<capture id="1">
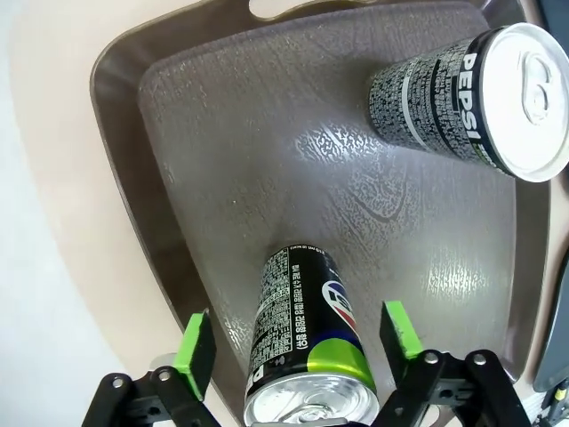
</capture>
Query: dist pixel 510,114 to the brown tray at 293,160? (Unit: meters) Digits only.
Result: 0.133
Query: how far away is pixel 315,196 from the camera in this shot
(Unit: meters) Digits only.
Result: 0.200
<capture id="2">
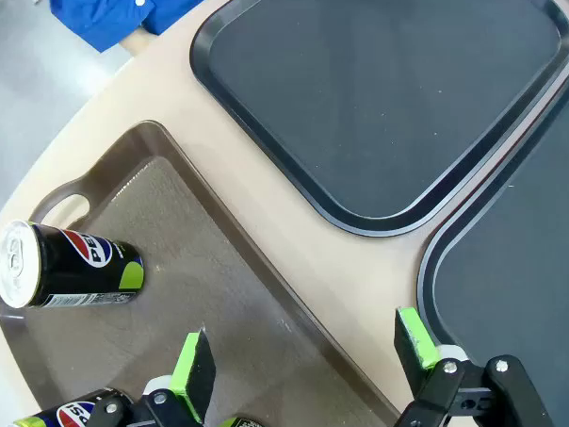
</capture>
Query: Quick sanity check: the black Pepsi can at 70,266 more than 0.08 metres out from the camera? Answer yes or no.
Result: yes
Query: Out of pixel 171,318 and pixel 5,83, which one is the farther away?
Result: pixel 5,83
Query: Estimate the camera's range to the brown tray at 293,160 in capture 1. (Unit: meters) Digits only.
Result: 0.193
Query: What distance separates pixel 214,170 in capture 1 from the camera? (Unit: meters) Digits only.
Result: 0.192
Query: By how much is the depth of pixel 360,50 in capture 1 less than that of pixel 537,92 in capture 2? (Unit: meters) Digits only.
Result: 0.054
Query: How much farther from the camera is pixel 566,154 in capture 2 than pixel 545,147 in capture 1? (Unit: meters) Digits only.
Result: 0.140
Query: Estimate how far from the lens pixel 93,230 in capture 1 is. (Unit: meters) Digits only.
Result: 0.203
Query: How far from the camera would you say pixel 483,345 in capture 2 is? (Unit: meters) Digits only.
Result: 0.209
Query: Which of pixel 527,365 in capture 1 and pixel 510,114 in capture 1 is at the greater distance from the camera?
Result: pixel 527,365 in capture 1
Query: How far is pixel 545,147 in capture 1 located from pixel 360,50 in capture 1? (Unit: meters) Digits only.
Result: 0.130
